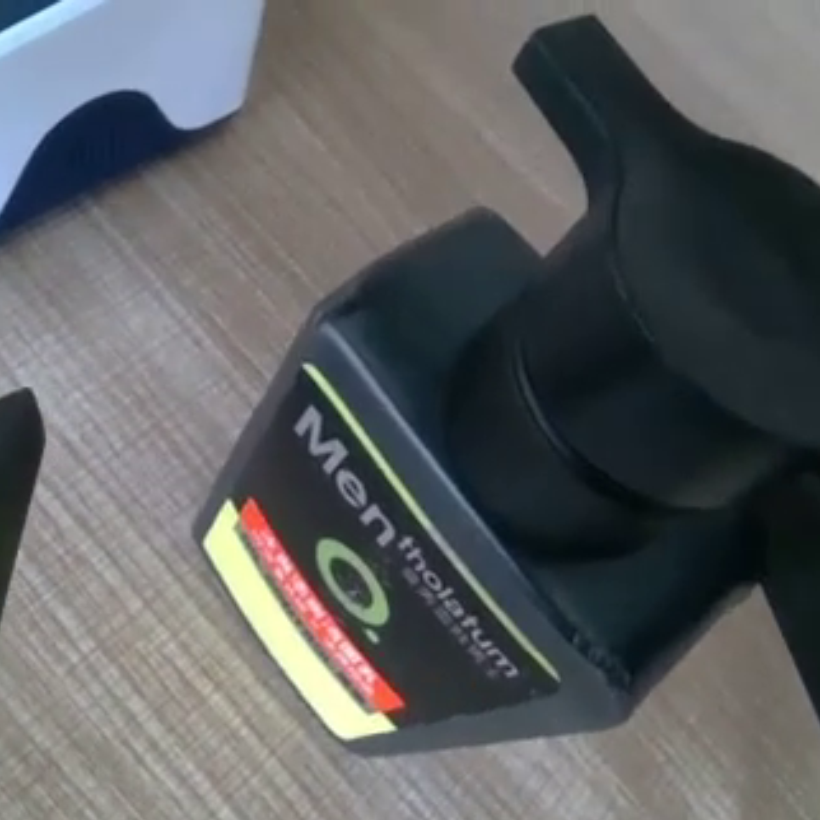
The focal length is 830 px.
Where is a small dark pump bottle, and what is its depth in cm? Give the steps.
Position in the image: (474, 530)
Opposite edges: (353, 283), (740, 590)
Size in pixels = sqrt((740 - 353)^2 + (590 - 283)^2) = 494 px
Physical size ≈ 6.3 cm
Depth = focal length * physical size / size in pixels = 830 * 6.3 / 494 = 10.6 cm
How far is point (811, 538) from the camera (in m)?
0.093
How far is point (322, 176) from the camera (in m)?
0.236
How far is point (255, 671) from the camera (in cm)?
18.3
